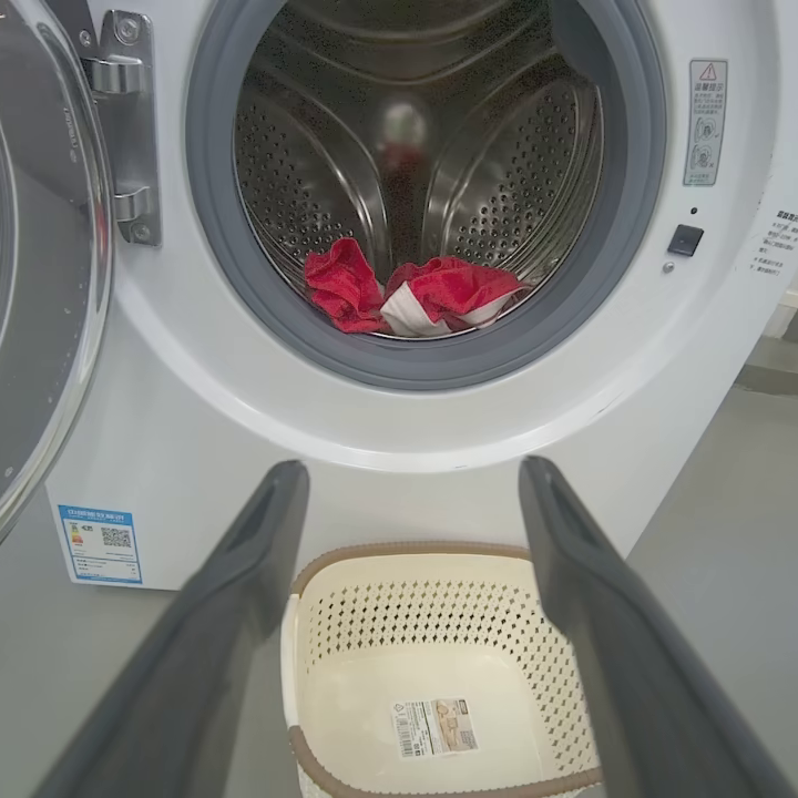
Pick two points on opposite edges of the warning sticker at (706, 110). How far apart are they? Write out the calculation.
Physical size ≈ 7.9 cm
Edges: (702, 185), (709, 59)
Size in the image = √((709 − 702)² + (185 − 59)²) = 126 px
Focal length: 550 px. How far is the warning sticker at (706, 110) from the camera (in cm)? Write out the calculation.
Distance from the camera = focal length × physical size / size in the image = 550 × 7.9 / 126 = 34.5 cm
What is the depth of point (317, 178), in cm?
68.6
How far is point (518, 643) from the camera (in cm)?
57.5
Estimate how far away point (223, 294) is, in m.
0.404
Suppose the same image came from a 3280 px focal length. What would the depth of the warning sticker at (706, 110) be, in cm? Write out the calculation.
Distance from the camera = focal length × physical size / size in the image = 3280 × 7.9 / 126 = 205.7 cm
